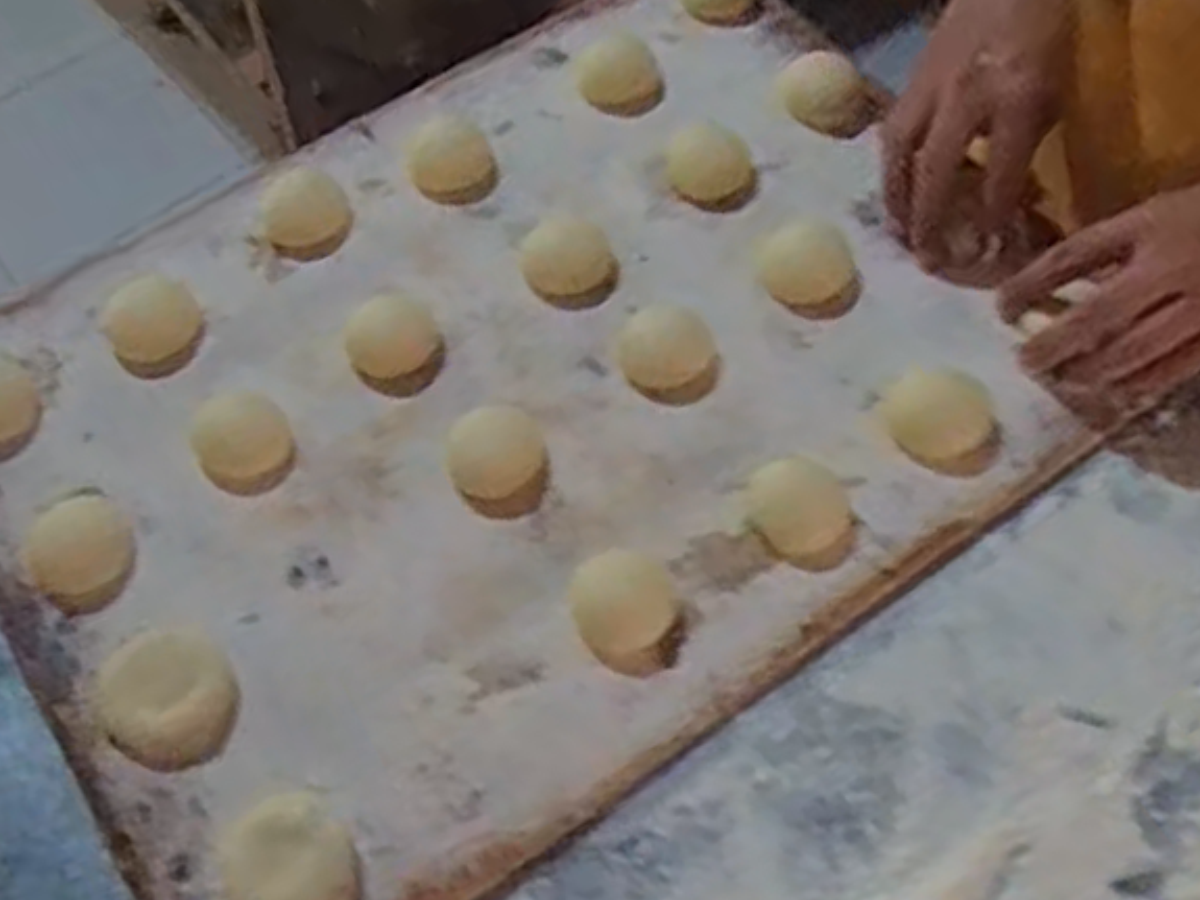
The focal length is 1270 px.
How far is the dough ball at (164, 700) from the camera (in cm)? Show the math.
Edge pixels: (90, 700), (239, 700)
True size ≈ 6.5 cm
Apparent size = 239 − 90 = 149 px
Depth = focal length × true size ÷ apparent size = 1270 × 6.5 ÷ 149 = 55.4 cm
